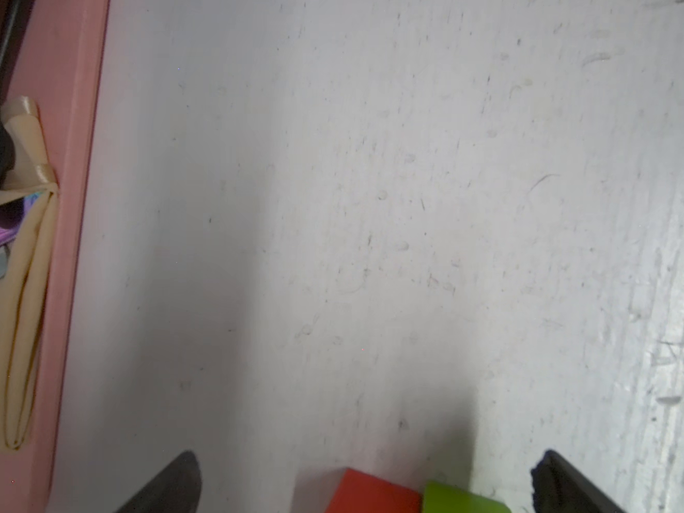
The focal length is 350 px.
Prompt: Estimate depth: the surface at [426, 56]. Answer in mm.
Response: ~134 mm

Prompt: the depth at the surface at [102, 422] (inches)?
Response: ~6.6 in

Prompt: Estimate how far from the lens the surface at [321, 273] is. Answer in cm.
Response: ~14.1 cm

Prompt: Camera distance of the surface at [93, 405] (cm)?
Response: ~17.1 cm

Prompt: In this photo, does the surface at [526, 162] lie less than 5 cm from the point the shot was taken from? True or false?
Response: False

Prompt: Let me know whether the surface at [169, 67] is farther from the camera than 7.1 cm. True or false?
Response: True

